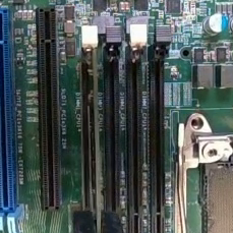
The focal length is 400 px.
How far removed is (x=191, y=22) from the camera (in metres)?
0.19

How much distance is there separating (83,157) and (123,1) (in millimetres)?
73

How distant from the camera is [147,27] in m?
0.18

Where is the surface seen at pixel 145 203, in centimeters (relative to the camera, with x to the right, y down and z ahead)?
(1.3, 4.0, 18.8)

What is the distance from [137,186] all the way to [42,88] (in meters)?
0.06

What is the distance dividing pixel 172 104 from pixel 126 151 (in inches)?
1.18

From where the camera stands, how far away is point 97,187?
18.3cm

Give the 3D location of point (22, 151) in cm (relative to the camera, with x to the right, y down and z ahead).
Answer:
(-4.4, 1.6, 18.1)

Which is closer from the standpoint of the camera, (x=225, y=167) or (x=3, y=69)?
(x=3, y=69)

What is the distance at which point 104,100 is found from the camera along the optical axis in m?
0.18

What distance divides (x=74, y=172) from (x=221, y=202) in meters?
0.07

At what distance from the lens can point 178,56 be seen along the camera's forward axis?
0.613 feet

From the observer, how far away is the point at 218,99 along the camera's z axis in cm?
19.1

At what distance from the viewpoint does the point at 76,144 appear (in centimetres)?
18.4

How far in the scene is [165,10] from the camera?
0.604 ft

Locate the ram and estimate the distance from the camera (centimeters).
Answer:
(88, 168), 18.3 centimeters
